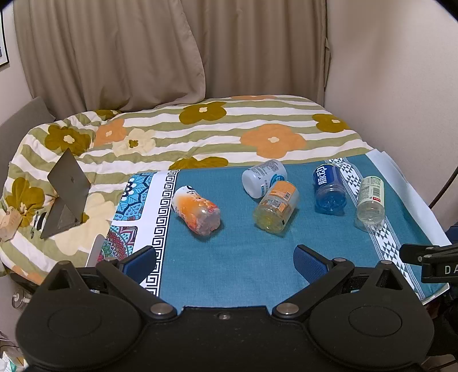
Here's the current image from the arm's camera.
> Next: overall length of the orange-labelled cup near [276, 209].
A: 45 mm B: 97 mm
B: 97 mm
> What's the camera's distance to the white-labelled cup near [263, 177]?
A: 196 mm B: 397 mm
B: 397 mm
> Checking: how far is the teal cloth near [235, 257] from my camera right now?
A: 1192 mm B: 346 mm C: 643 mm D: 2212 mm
B: 346 mm
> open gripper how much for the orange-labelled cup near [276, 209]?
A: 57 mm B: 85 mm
A: 57 mm
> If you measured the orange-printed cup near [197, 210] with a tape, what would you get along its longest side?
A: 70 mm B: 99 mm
B: 99 mm
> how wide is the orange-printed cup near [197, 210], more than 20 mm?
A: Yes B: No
A: Yes
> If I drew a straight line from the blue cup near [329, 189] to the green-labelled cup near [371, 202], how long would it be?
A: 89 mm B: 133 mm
A: 89 mm
